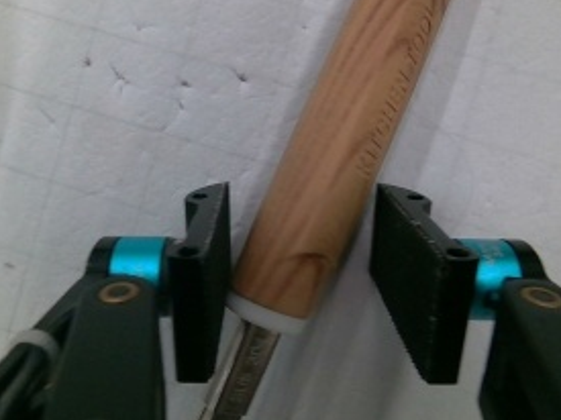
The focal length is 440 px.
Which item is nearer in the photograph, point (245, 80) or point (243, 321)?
point (243, 321)

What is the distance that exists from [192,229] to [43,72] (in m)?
0.07

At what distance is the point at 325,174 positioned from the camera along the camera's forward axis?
90mm

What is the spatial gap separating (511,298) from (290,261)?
4.0cm

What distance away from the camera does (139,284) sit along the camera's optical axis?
6.8 centimetres

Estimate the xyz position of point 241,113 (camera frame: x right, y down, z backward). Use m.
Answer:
(-0.010, -0.024, -0.108)

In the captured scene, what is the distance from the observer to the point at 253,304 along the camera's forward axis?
3.21 inches

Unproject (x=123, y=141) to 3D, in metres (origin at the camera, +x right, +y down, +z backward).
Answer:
(-0.039, -0.017, -0.107)

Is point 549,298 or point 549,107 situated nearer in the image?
point 549,298

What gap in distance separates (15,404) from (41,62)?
0.278 feet

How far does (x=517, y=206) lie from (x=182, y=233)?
0.08 m

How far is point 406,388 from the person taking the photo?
111 millimetres

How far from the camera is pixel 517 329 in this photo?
63mm

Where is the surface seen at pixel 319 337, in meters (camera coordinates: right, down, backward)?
(0.009, 0.031, -0.110)

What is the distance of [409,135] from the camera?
109 mm

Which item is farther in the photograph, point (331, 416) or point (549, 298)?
point (331, 416)

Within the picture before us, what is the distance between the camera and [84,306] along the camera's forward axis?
6.2 centimetres

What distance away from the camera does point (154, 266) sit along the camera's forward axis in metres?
0.07

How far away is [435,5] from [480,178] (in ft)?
0.14

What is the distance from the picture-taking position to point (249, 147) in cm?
10.8

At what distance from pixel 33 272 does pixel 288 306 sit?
6.6 centimetres
